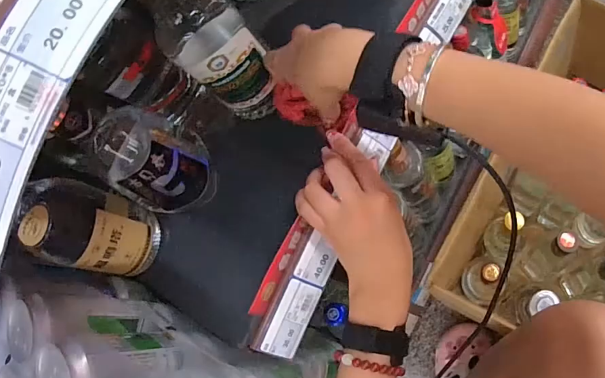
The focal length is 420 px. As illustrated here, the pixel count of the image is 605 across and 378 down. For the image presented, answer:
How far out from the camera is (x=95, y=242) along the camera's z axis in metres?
0.376

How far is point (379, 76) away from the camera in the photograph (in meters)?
0.247

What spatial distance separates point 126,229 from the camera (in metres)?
0.410

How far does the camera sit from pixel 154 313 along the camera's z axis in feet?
1.323

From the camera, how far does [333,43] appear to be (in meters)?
0.281

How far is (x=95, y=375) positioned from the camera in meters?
0.246

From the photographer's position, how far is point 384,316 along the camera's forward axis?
0.332 m
